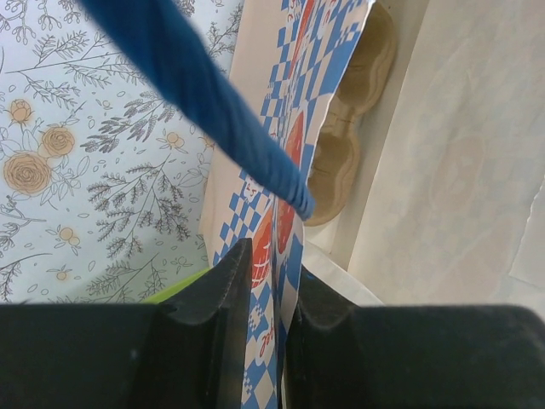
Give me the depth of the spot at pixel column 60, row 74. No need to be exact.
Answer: 303mm.
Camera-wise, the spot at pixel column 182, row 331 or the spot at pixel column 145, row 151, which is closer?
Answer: The spot at pixel column 182, row 331.
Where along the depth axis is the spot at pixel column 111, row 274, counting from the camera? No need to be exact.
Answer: 337mm.
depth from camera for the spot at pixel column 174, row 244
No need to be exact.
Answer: 346mm.
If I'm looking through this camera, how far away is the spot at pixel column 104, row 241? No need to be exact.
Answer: 331mm.
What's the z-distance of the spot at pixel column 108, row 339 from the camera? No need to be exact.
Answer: 31mm.
